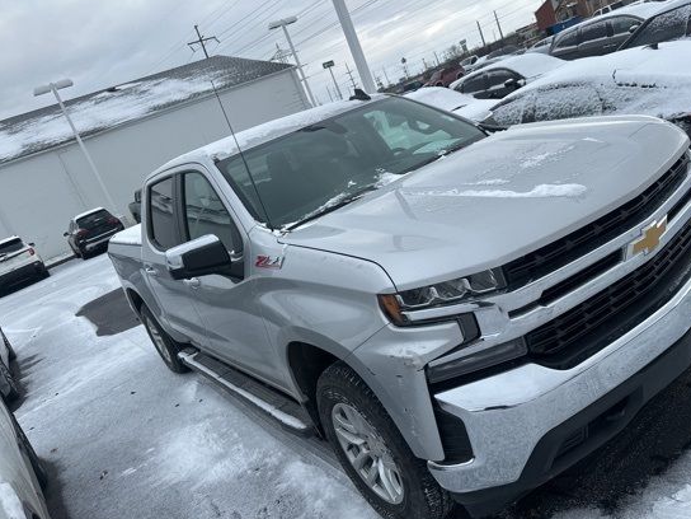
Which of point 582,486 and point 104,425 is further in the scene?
point 104,425

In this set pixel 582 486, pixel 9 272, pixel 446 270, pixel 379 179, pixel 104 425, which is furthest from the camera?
pixel 9 272

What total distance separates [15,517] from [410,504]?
1492mm

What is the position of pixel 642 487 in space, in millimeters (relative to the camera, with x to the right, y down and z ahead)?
(1217, 936, 2604)

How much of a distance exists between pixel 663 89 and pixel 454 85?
10.6 meters

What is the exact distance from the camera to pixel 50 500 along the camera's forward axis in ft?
14.8

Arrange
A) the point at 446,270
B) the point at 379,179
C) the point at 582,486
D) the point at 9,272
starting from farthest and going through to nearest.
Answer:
1. the point at 9,272
2. the point at 379,179
3. the point at 582,486
4. the point at 446,270

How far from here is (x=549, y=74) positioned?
634 cm

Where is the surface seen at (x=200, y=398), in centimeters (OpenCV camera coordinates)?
(-120, 114, 533)

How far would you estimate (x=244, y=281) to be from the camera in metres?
3.17

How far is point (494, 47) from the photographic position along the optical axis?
59358 mm

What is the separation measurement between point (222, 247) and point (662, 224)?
189cm

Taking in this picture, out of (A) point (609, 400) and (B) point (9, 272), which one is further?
(B) point (9, 272)

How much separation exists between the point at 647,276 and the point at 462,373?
0.88m

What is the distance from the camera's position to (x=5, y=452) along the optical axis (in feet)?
10.4

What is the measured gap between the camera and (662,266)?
256 centimetres

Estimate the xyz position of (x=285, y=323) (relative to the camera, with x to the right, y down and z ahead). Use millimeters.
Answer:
(-268, 285, 2870)

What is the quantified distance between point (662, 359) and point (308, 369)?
1.51 m

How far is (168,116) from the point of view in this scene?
31.7 metres

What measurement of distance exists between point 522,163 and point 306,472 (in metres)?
2.05

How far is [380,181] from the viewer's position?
3.30 m

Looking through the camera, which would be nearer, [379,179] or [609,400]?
[609,400]

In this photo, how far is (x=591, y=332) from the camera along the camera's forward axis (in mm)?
2318
